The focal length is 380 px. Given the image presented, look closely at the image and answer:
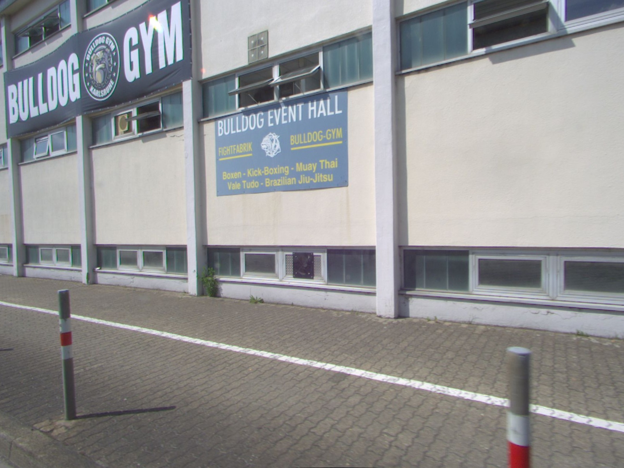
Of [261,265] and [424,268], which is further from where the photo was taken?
[261,265]

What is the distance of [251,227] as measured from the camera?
729 cm

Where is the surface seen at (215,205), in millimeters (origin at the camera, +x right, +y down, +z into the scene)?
(-1937, -544, 7841)

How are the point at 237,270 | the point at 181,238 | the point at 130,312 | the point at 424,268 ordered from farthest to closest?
the point at 181,238, the point at 237,270, the point at 130,312, the point at 424,268

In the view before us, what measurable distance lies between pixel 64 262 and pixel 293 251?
8.31 metres

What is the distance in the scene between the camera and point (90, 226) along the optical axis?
10448 millimetres

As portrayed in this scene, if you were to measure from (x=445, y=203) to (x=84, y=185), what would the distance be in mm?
9383

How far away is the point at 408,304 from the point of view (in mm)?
5508

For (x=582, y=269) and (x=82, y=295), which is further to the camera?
(x=82, y=295)

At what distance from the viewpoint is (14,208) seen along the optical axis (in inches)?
508

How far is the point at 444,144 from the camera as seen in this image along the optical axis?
5196mm

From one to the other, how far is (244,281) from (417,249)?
3.44 m

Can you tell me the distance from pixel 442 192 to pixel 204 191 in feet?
16.0

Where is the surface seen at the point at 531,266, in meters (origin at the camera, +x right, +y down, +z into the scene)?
(2.82, 0.40, 4.75)

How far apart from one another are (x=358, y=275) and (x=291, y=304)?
1.42 meters

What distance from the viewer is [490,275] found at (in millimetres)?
4880

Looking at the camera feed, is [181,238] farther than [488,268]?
Yes

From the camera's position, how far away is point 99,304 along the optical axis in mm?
7527

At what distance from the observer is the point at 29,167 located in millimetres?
12564

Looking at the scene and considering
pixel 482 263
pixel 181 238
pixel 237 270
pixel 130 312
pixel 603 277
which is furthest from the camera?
pixel 181 238

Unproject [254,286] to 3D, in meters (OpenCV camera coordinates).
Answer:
(-1.08, 0.94, 7.26)

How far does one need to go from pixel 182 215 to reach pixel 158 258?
1.36 m

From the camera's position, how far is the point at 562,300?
448 cm
